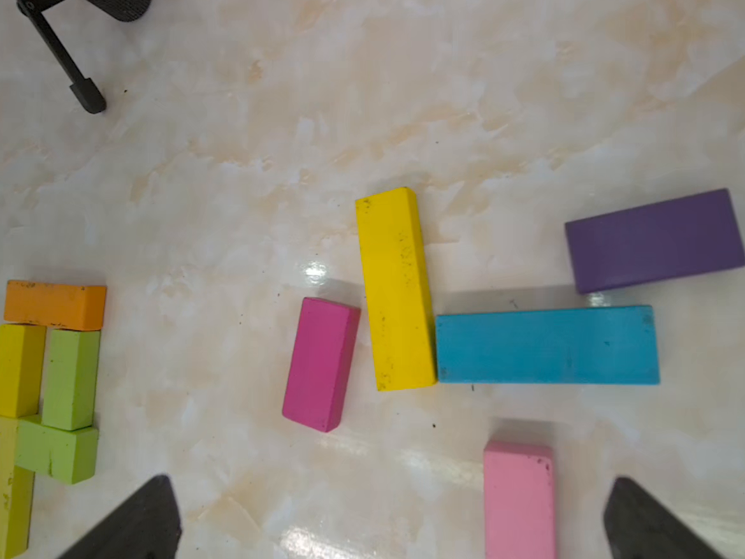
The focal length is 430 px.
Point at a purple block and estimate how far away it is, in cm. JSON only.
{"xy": [672, 239], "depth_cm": 17.1}
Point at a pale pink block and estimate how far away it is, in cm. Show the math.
Pixel: (519, 480)
Opposite edges: (484, 532), (555, 530)
Size in pixels = √((555 − 484)² + (532 − 530)²) = 71 px
True size ≈ 2.9 cm
Distance = focal length × true size / size in pixels = 430 × 2.9 / 71 = 17.6 cm
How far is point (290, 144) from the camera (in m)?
0.257
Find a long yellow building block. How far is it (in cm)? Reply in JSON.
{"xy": [22, 340], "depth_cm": 30.4}
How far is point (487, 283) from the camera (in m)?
0.209
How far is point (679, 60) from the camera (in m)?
0.189
